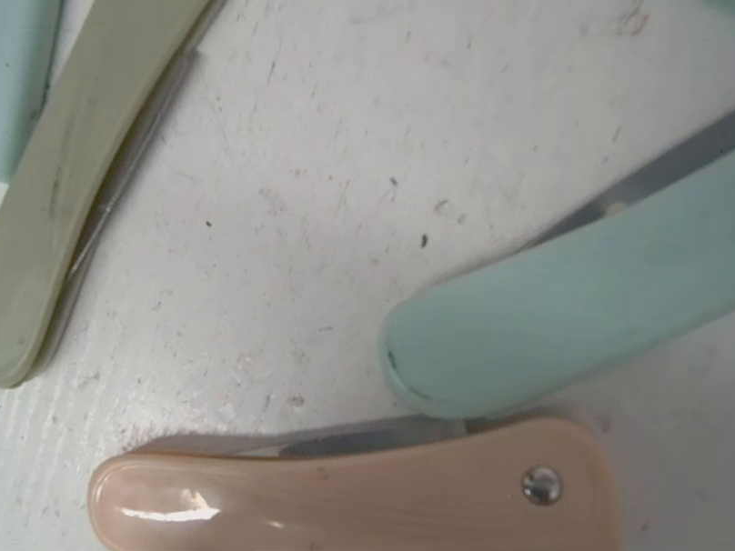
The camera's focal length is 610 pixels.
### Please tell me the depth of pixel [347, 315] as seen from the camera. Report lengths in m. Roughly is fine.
0.12 m

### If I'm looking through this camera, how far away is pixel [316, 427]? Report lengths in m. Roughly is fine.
0.12 m

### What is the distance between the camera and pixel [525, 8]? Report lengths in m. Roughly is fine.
0.11 m

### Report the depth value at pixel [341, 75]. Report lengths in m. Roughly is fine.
0.12 m

